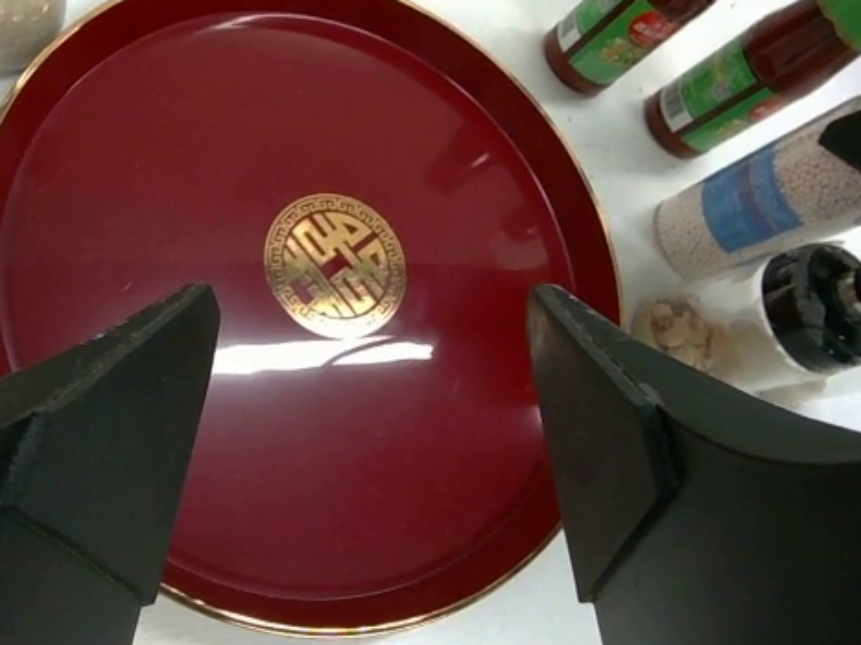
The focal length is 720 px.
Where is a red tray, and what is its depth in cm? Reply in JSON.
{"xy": [281, 137], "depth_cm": 34.9}
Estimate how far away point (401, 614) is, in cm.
27.1
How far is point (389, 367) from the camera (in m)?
0.328
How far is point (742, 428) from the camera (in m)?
0.074
